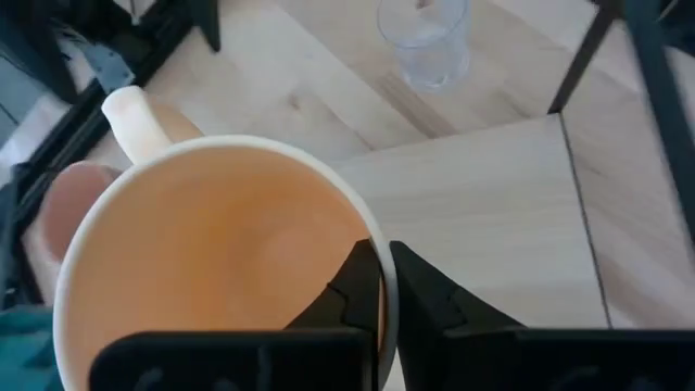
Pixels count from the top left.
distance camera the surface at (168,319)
12.1cm
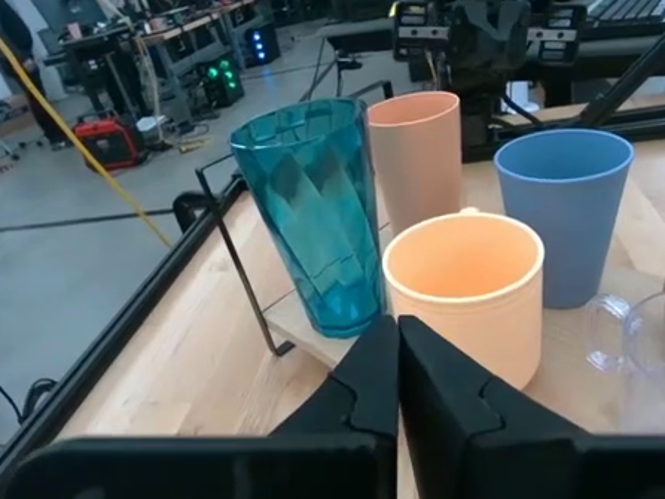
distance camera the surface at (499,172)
29.9cm
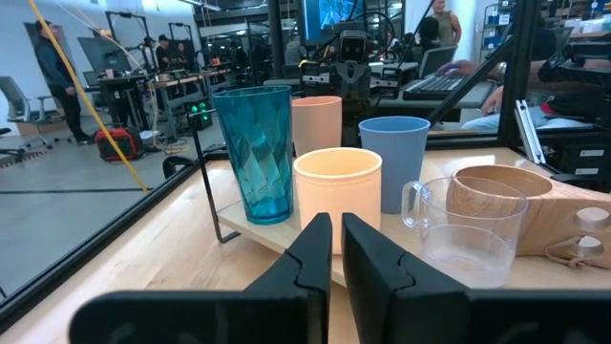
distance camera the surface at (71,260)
39.0cm
